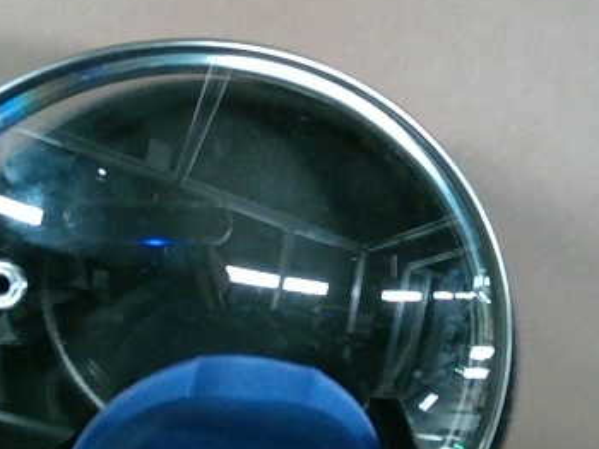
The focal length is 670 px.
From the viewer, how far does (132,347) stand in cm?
19.1

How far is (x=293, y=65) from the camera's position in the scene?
0.183m

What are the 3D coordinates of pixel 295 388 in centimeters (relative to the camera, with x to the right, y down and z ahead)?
(-0.1, 3.1, 12.6)

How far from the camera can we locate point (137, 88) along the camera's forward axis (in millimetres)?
181

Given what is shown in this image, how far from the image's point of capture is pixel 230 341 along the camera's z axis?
20.7 centimetres

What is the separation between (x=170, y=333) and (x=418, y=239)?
0.078m

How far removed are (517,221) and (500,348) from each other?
0.302ft

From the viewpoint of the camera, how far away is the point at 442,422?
0.630 feet

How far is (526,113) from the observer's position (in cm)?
25.9

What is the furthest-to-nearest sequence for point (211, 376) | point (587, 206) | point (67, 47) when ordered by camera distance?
point (587, 206)
point (67, 47)
point (211, 376)

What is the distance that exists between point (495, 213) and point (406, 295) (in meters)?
0.085

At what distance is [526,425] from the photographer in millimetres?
284

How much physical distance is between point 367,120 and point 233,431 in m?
0.096

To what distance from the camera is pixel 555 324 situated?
27.6cm

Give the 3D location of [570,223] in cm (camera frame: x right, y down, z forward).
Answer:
(10.9, 0.0, 26.8)

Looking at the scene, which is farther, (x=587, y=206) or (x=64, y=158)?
(x=587, y=206)

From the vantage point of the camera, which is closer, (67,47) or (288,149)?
(288,149)

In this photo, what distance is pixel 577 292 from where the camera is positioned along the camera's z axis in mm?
274

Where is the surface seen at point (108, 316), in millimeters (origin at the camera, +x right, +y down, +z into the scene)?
(-54, 26, 188)

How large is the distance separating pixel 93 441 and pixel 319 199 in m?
0.107

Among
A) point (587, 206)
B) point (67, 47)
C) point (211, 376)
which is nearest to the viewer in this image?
point (211, 376)

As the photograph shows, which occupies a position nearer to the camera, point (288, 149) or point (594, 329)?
point (288, 149)
